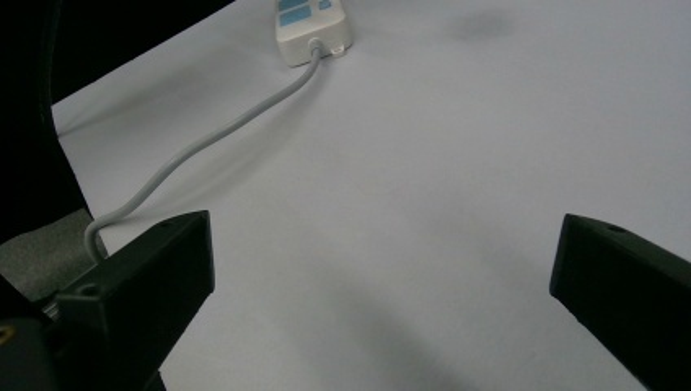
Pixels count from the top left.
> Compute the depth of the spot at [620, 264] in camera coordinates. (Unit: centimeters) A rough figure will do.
7 cm
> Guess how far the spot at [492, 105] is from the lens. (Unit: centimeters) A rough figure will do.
23 cm
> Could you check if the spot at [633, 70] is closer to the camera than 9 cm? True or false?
false
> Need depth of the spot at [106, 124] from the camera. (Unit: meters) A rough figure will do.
0.39 m
